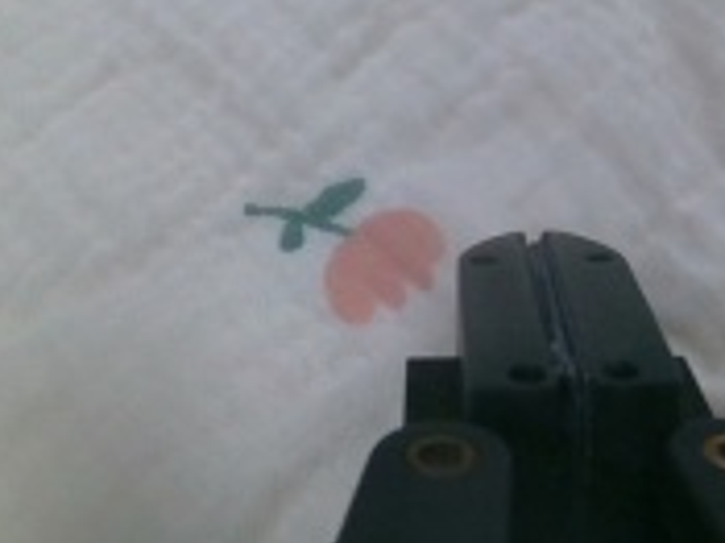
[request] distance from camera to the spot at pixel column 482, row 31 (mm)? Answer in JSON.
[reply] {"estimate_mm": 136}
[request] the camera and the spot at pixel column 155, row 130 more than 300mm apart? Answer in JSON.
[reply] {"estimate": false}
[request] Distance between the spot at pixel column 329, row 420 and the spot at pixel column 312, row 375 please
In mm, please. Answer in JSON.
[reply] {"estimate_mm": 7}
[request] I'm trying to figure out if the spot at pixel column 72, row 122 or the spot at pixel column 329, row 420 is closer to the camera. Which? Answer in JSON.
[reply] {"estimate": "spot at pixel column 329, row 420"}
